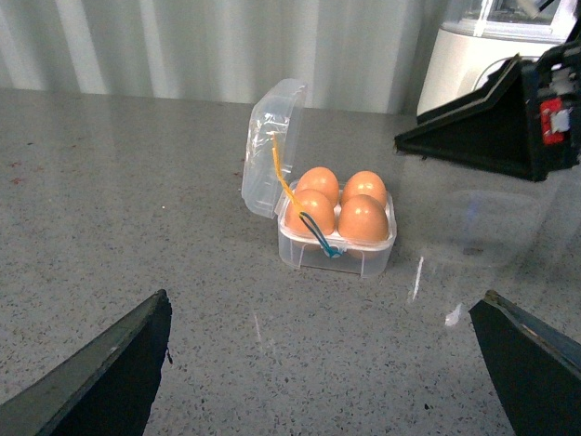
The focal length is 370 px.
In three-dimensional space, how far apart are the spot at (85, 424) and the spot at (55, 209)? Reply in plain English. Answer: I'd say 376 mm.
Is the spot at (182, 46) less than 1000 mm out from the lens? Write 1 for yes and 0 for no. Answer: 1
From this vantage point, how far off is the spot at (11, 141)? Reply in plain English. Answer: Roughly 525 mm.
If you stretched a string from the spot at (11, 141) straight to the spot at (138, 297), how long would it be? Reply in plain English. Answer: Looks like 414 mm.
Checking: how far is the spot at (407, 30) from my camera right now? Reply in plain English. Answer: Looks like 675 mm.
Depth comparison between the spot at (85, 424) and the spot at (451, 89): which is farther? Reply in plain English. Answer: It's the spot at (451, 89).
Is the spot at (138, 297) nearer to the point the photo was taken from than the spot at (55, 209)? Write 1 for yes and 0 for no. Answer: 1
